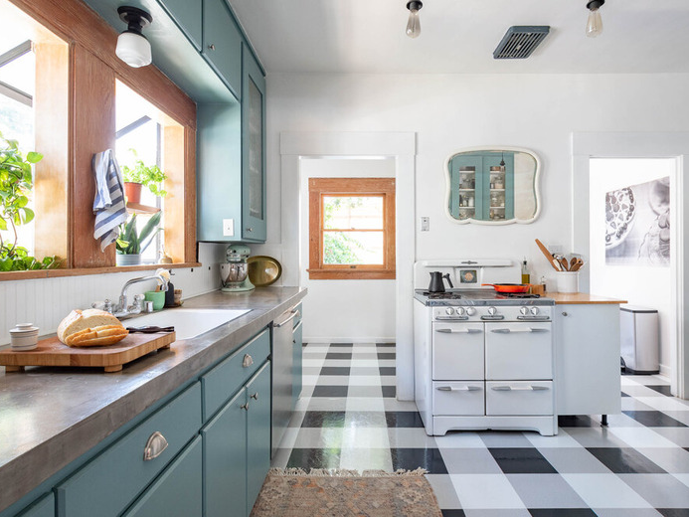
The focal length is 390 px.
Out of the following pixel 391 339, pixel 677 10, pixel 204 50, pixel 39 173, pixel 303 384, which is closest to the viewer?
pixel 39 173

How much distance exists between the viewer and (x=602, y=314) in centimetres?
258

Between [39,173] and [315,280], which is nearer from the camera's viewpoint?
[39,173]

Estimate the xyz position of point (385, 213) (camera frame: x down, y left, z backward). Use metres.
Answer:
(-0.58, -0.52, -4.98)

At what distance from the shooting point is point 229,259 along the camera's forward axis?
8.82 ft

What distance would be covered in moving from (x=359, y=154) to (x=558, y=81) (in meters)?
1.66

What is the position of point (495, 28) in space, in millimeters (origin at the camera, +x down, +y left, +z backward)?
(-1461, -957, -2489)

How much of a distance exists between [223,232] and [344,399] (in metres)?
1.58

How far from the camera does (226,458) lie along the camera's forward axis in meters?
1.26

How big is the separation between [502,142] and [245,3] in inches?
82.4

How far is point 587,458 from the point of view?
86.3 inches

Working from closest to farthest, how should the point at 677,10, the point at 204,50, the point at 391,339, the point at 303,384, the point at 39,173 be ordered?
1. the point at 39,173
2. the point at 204,50
3. the point at 677,10
4. the point at 303,384
5. the point at 391,339

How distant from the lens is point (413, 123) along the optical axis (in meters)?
3.08

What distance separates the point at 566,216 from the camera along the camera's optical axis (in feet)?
10.1

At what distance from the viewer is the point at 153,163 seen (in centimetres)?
238

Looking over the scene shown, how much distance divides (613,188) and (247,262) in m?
4.09

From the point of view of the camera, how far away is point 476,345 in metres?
2.45

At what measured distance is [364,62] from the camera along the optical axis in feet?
9.51

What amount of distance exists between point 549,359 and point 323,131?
89.4 inches

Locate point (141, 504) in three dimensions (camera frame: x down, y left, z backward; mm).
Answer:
(506, 418, -785)

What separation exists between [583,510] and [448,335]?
1029 mm

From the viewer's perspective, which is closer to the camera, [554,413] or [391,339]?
[554,413]

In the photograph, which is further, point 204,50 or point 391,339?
point 391,339
